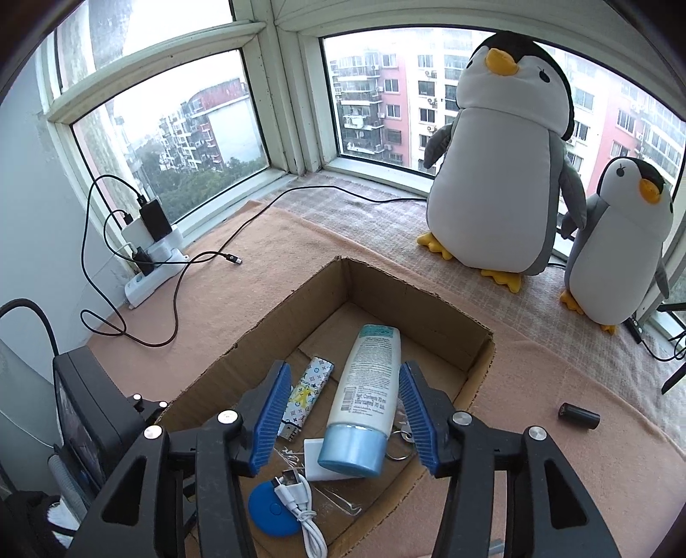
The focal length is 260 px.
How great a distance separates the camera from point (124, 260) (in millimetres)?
343

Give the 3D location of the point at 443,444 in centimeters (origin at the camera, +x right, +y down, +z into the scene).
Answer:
(3.0, 4.4, 6.6)

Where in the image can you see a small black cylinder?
(578, 415)

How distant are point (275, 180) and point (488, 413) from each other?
1.891ft

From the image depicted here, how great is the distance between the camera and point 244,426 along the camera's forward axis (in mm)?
73

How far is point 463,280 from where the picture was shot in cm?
30.3

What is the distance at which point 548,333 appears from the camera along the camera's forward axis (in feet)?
0.78

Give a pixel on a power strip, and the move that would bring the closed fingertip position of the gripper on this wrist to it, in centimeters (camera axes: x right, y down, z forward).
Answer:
(145, 285), offset (-32.8, -5.8, 21.5)

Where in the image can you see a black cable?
[175, 310]

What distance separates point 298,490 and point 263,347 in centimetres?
12.8

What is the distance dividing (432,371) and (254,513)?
0.658 ft

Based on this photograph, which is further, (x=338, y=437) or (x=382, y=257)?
(x=382, y=257)

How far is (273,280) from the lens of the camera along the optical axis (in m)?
0.34

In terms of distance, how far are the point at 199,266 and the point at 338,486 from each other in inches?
14.67

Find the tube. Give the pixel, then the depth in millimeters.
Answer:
(365, 395), 181 millimeters

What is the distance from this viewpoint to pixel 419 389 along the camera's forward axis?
3.58 inches

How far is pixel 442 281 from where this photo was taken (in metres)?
0.31

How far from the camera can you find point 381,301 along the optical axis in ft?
0.84

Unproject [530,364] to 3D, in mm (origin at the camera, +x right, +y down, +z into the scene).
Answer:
(192, 68, 219)

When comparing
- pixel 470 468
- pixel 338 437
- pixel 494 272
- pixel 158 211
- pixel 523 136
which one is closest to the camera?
pixel 470 468

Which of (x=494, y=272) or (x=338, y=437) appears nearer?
(x=338, y=437)

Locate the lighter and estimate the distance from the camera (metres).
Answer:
(309, 391), 0.220 metres
